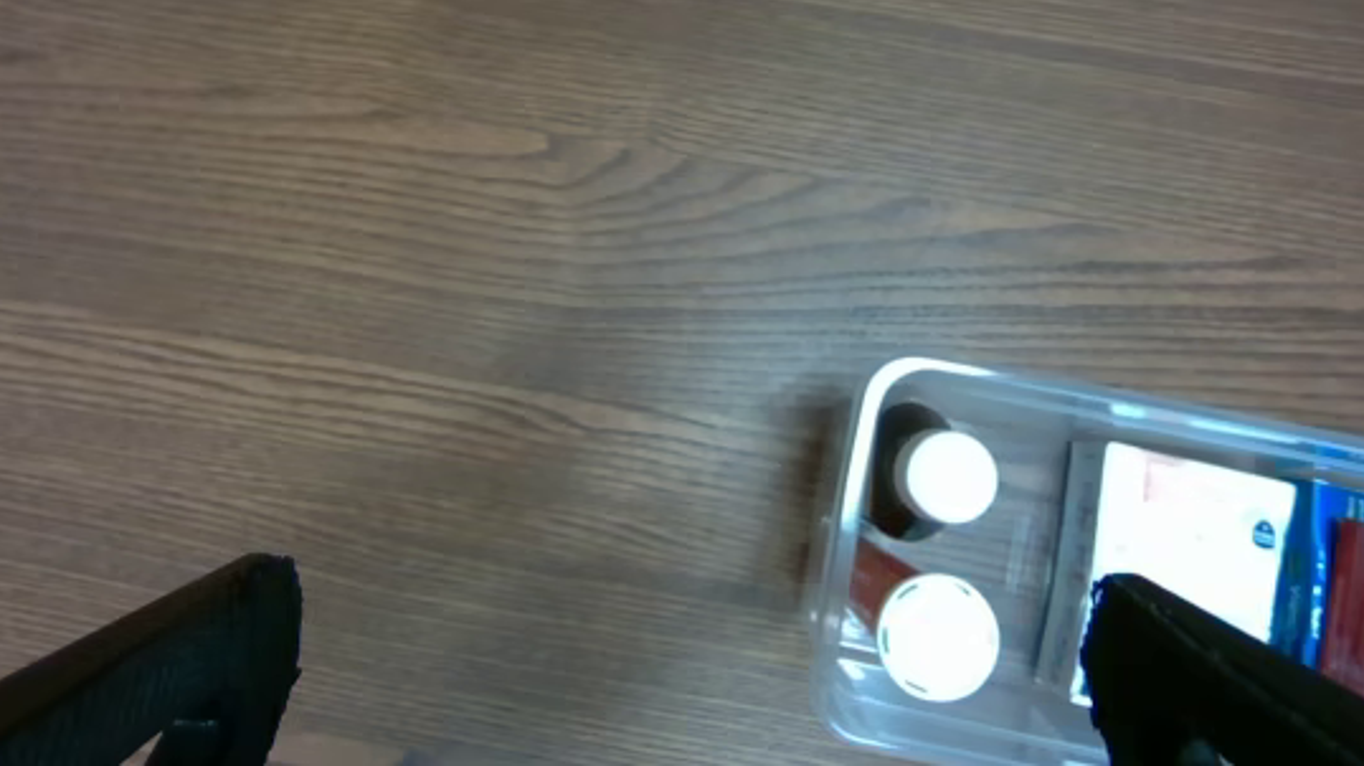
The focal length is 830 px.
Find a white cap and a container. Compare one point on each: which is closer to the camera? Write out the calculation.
White cap: pixel (936, 622), depth ≈ 23.1 cm
Container: pixel (1017, 724), depth ≈ 34.4 cm
Compare the depths: 23.1 < 34.4
Closer: white cap
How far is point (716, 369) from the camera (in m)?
0.383
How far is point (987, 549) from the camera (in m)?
0.375
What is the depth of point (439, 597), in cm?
36.3
